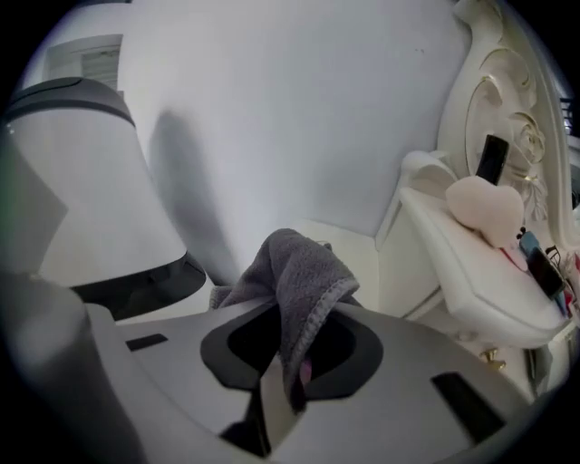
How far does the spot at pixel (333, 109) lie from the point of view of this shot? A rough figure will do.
12cm.
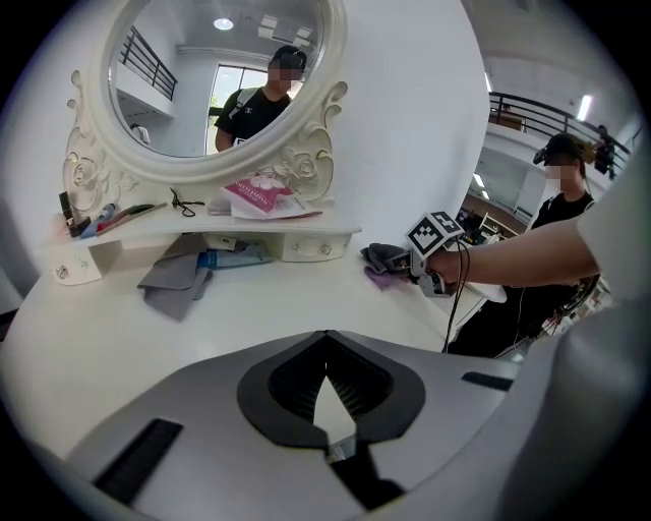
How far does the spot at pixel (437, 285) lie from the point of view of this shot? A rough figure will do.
27cm.
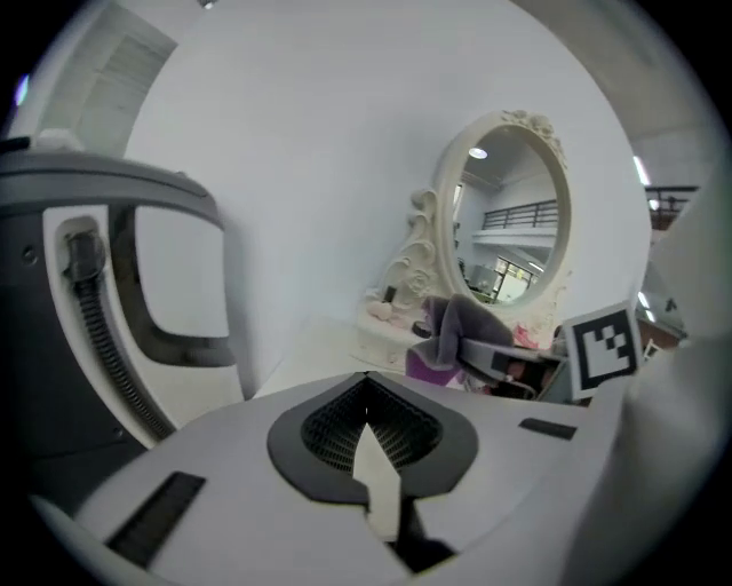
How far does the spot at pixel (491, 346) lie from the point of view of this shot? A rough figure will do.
16cm.
